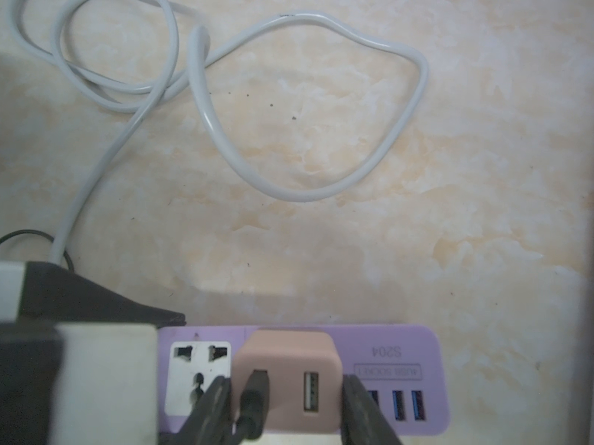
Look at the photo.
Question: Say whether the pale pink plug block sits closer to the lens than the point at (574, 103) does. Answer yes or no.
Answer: Yes.

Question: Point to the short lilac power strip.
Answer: (395, 369)

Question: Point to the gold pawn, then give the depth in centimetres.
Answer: The camera can't see the gold pawn from here.

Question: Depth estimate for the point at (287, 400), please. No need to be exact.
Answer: 8 cm.

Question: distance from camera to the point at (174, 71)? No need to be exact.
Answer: 22 cm.

